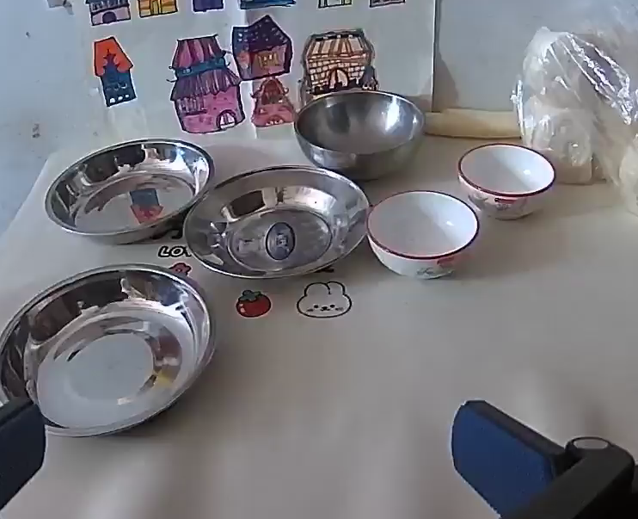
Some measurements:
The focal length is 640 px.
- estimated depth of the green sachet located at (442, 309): Not in this picture.
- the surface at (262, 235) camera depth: 55.7 centimeters.
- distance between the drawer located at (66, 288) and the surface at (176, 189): No drawer visible.
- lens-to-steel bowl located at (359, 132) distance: 64.2 centimeters.
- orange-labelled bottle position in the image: Not in this picture.
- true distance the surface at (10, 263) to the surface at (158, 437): 27.0 centimeters.
